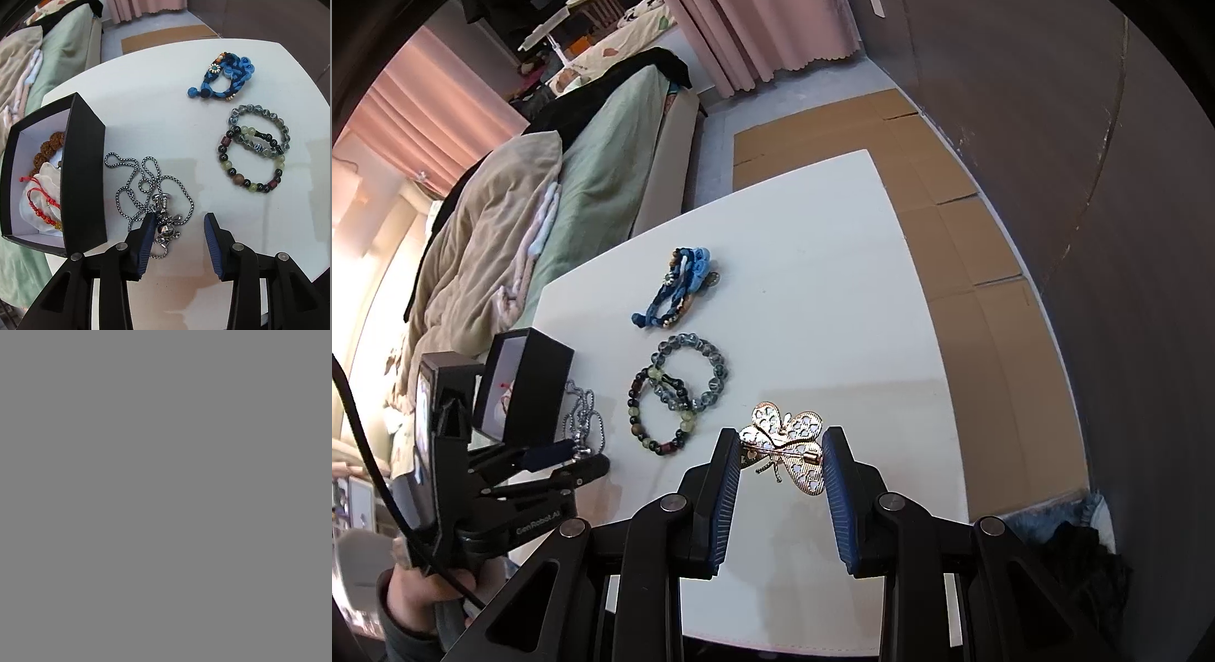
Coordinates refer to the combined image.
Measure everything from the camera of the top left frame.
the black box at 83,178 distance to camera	10.5 cm
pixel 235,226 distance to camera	11.6 cm
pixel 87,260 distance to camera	6.7 cm
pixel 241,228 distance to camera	11.4 cm
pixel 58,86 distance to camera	18.9 cm
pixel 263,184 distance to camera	12.2 cm
